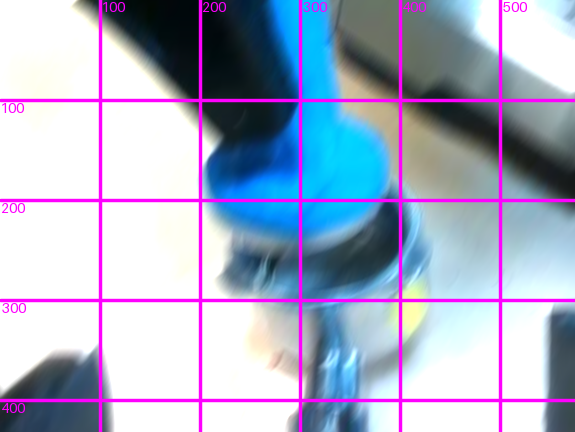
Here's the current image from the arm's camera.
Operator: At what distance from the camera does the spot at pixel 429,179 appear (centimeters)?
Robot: 31.1
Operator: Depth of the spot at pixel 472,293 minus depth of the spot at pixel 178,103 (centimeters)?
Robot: -8.5
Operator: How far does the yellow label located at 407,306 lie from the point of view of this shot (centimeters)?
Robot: 23.3
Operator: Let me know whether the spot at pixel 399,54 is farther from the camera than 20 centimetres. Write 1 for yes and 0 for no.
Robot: 1
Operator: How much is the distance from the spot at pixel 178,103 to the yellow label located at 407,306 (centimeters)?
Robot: 16.7
